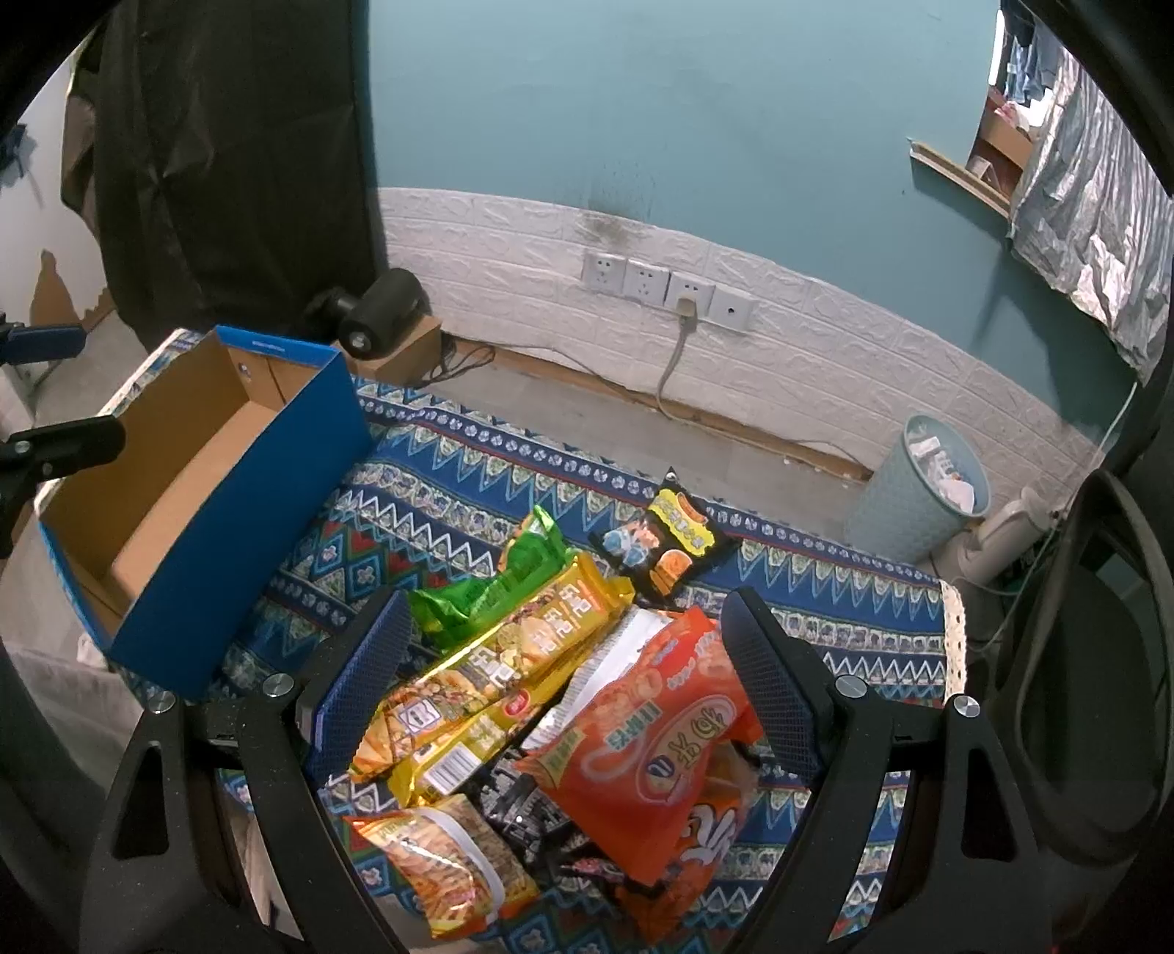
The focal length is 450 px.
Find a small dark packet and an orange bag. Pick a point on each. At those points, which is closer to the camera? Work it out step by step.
Small dark packet: pixel (670, 541), depth: about 33.3 cm
Orange bag: pixel (625, 770), depth: about 20.0 cm
Depths: 20.0 < 33.3
Closer: orange bag
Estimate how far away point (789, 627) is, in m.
0.343
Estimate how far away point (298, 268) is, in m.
0.725
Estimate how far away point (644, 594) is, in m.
0.342
